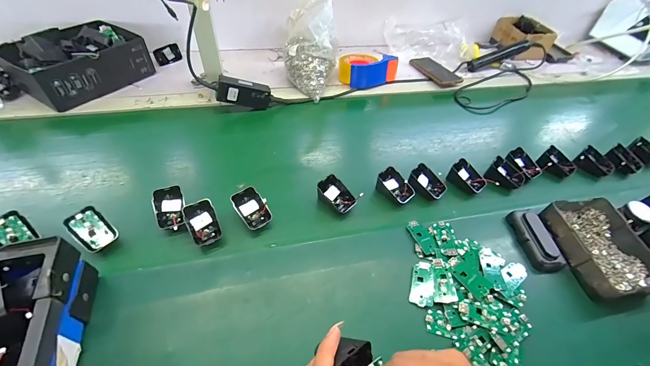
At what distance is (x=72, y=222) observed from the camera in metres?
0.43

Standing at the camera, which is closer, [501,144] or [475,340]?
[475,340]

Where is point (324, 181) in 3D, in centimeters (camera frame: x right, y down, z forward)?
(0.0, -0.2, 51.9)

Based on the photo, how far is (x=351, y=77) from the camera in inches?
30.20

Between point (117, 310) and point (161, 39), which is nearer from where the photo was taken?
point (117, 310)

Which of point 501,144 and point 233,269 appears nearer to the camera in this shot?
point 233,269

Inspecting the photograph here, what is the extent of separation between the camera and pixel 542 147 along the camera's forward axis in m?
0.82

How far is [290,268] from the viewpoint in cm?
43.6

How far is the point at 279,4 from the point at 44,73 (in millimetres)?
597

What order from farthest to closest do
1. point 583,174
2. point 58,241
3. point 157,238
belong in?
1. point 583,174
2. point 157,238
3. point 58,241

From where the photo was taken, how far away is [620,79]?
40.47 inches

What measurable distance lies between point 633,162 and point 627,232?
0.864 feet

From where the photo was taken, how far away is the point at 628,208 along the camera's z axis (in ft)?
1.78

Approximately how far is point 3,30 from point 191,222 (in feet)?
3.02

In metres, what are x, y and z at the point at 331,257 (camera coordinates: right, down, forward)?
(0.010, 0.114, 0.449)

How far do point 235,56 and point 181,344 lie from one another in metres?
0.78

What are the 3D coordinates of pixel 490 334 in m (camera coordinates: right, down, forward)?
(0.222, 0.202, 0.392)

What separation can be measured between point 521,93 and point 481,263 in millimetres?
689

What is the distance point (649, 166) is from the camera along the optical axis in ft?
2.14

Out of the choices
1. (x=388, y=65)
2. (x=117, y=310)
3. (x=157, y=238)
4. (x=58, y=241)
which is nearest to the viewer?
(x=58, y=241)

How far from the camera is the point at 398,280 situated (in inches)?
17.18

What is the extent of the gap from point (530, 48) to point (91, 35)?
1.26m

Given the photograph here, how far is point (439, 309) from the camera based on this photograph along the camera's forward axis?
0.42 m
